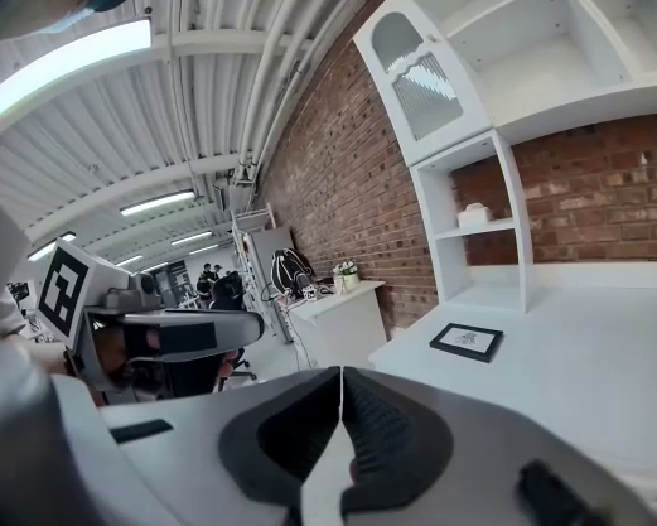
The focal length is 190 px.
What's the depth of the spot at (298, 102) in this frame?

1.59m

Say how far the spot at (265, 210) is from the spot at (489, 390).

3.32m

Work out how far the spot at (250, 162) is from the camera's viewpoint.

2.52m

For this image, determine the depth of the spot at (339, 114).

1.19m

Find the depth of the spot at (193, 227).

3.94m

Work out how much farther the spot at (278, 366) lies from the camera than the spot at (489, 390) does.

1.79m

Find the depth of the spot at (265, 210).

3.06m

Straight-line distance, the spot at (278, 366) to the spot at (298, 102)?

2.84m

